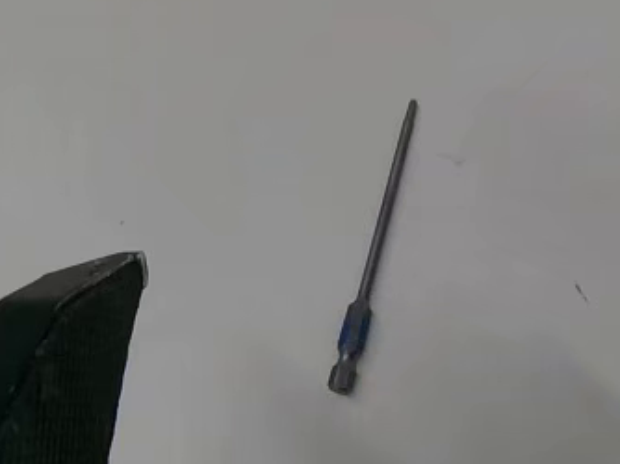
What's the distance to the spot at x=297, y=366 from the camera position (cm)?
Depth: 18.7 centimetres.
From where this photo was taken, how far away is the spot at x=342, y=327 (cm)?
The depth is 19.2 centimetres.
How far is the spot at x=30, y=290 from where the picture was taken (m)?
Roughly 0.081 metres.
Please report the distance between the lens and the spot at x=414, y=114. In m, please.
0.228 metres, roughly.
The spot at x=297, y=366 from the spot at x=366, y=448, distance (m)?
It comes to 0.027 metres.
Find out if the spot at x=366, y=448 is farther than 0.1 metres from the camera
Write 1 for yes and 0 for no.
1
